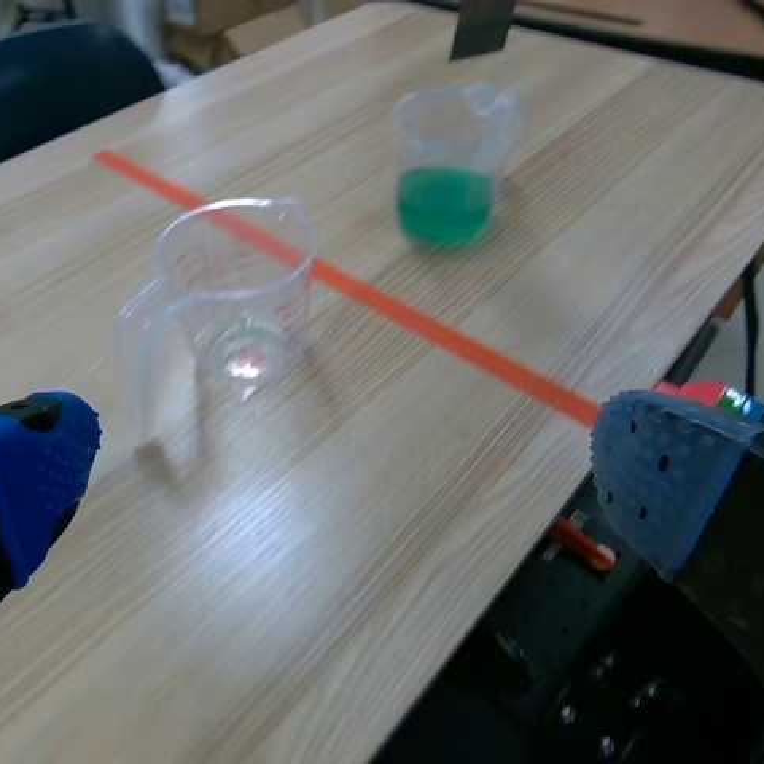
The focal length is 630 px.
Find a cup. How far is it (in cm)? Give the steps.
Pixel: (452, 198)
Opposite edges: (457, 85), (463, 243)
Size in the image = sqrt((463 - 457)^2 + (243 - 85)^2) = 158 px
Actual size: about 12.0 cm
Distance from the camera = focal length * actual size / size in the image = 630 * 12.0 / 158 = 47.8 cm
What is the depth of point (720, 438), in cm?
8.2
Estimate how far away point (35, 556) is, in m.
0.097
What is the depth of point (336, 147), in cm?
59.9
